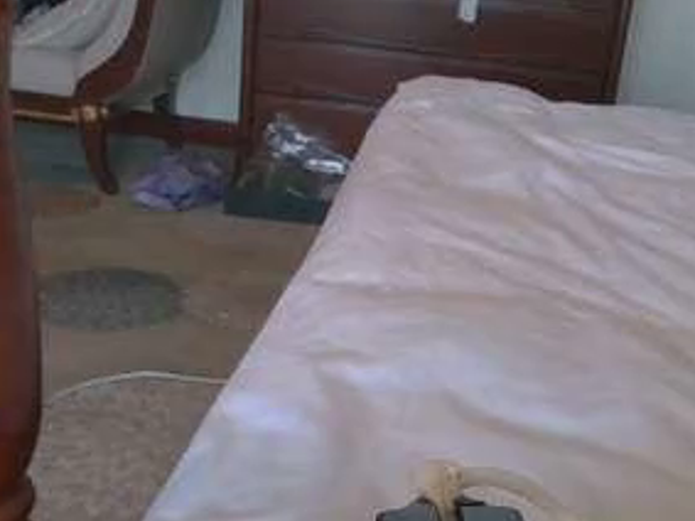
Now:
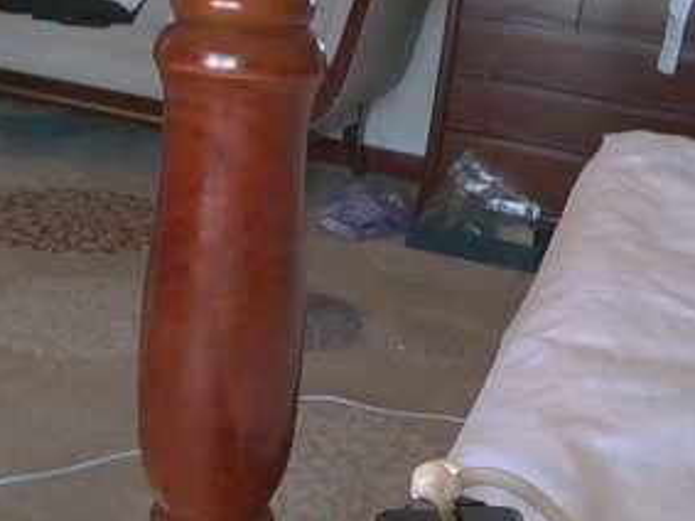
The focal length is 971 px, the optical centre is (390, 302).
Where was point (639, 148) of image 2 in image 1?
[428, 92]
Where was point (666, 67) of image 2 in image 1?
[467, 15]
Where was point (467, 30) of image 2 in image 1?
out of view
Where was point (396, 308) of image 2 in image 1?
[217, 277]
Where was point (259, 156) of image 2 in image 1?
out of view
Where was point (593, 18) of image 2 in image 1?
out of view
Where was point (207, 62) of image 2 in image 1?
out of view
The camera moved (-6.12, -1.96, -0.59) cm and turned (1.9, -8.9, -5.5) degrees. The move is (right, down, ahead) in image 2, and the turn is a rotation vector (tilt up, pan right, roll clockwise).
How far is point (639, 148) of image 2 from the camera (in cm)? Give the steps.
In image 1: (428, 92)
Lens distortion: small
Without the rotation = (428, 92) rotated by (-1.9, 8.9, 5.5) degrees = (599, 134)
Shift in x = 599 − 639 = -40 px
Pixels from centre = 599 − 390 = 209 px
Depth = (focal length × move right − pixels from centre × move ahead) / shift = (971 × (-6.12) − 209 × (-0.59)) / (-40) = (-5942.52 − (-123.31)) / (-40) = -5819.21 / (-40) = 145.5 cm
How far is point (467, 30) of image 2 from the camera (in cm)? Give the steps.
In image 1: out of view, so can't triangulate
Estimated depth ≈ 296.9 cm
